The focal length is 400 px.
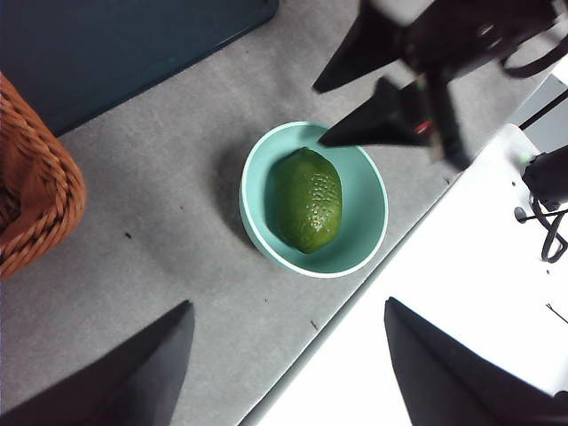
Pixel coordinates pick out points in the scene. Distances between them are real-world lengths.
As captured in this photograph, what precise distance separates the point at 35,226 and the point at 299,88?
0.258 m

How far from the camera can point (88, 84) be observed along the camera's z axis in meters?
0.304

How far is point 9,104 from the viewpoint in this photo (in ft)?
0.731

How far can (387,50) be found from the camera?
11.14 inches

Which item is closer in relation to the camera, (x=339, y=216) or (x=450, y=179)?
(x=339, y=216)

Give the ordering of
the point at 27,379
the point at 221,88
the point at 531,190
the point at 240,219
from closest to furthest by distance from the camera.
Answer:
the point at 27,379
the point at 240,219
the point at 221,88
the point at 531,190

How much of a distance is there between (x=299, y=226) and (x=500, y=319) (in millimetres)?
248

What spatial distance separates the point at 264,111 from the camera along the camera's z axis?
0.365 m

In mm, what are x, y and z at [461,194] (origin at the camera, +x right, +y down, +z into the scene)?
(184, -20, 436)

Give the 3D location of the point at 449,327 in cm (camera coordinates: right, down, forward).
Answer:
(15.0, 10.8, 38.2)

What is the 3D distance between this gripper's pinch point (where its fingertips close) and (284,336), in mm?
205

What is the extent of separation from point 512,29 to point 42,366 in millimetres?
346

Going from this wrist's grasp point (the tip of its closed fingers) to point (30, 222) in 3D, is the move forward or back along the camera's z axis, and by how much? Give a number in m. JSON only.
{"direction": "forward", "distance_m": 0.098}

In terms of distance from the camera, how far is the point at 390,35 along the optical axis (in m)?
0.272

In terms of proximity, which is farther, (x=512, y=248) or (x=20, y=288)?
(x=512, y=248)

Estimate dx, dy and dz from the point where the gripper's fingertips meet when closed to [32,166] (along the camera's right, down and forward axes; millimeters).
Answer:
(-149, -57, 108)

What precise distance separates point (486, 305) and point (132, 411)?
400mm

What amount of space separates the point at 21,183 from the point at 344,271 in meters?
0.217

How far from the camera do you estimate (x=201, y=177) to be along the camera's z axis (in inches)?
12.76

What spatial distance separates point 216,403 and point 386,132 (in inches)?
8.72

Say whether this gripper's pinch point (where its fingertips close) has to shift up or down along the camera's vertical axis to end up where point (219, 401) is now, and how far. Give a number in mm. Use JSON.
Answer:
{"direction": "down", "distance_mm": 103}

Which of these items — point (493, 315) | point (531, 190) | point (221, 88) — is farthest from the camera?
point (531, 190)

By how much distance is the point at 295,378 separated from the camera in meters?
0.311

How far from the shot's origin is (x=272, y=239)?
33.4cm

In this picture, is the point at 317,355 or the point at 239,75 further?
the point at 239,75

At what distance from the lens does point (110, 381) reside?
3.09 inches

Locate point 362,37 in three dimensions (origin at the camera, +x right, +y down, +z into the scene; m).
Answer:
(0.050, -0.122, 0.281)
